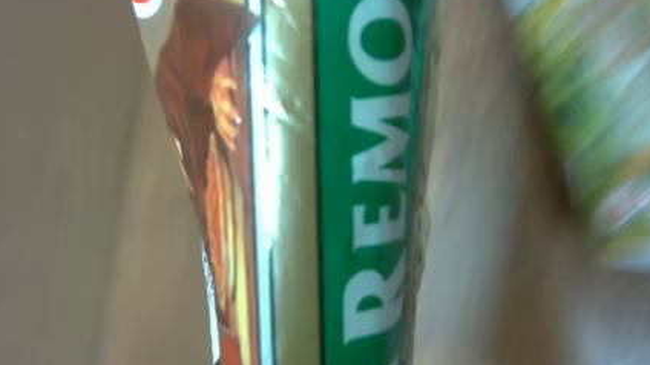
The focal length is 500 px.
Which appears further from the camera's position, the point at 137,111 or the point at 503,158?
the point at 137,111

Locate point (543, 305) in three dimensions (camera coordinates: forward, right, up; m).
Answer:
(0.231, 0.101, -0.057)

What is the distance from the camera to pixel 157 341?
36.6 centimetres

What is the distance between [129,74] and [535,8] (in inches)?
11.82

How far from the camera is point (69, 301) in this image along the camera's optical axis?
0.38 m

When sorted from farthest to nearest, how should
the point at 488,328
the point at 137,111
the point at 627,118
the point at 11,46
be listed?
the point at 137,111 > the point at 11,46 > the point at 488,328 > the point at 627,118

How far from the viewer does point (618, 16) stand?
8.79 inches

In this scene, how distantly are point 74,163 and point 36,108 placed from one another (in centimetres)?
4.9

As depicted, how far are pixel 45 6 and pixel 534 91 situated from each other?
0.31 m

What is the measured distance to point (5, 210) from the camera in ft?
1.08

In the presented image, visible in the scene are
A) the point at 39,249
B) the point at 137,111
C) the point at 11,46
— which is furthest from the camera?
the point at 137,111

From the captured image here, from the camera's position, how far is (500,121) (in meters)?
0.25

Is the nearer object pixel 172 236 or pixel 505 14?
pixel 505 14

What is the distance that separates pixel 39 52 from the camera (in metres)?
0.33

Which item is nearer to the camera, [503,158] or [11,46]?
[503,158]

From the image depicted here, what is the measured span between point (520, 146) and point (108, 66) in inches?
11.91

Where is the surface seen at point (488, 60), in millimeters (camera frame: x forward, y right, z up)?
(253, 82, 61)

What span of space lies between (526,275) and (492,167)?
0.05 metres

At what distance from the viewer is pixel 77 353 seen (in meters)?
0.39

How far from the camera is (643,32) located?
8.54 inches

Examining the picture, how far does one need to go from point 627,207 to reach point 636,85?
0.05 meters

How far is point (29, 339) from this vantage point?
35.8cm

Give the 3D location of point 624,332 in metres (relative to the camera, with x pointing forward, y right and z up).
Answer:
(0.214, 0.128, -0.064)
